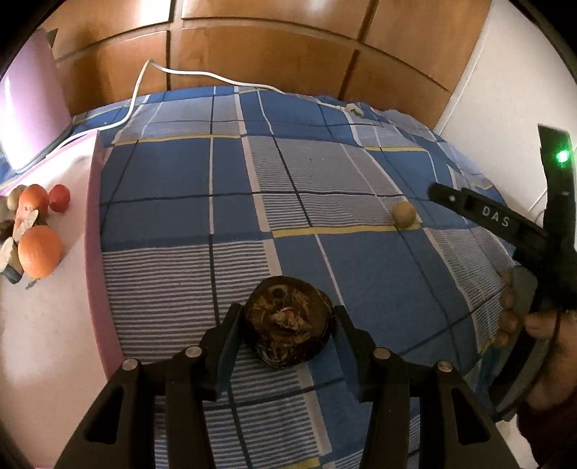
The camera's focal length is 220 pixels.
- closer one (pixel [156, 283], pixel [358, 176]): Pixel [156, 283]
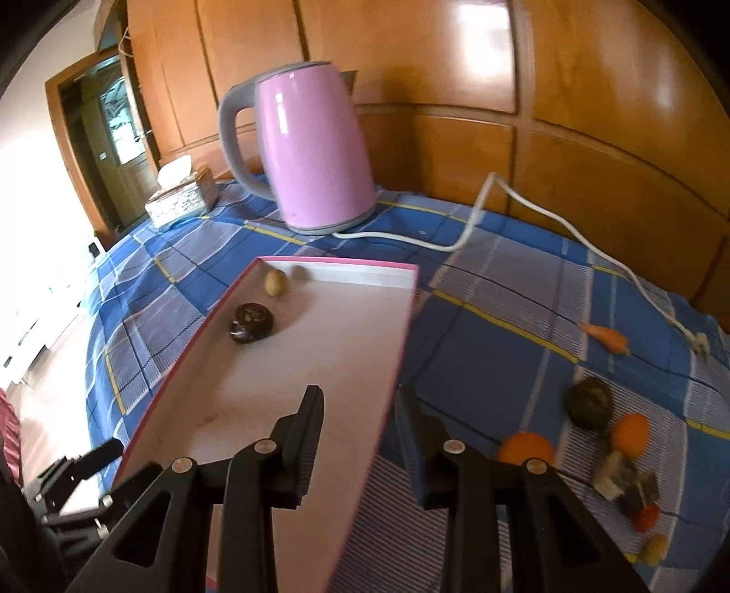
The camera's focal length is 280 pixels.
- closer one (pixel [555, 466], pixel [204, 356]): Pixel [555, 466]
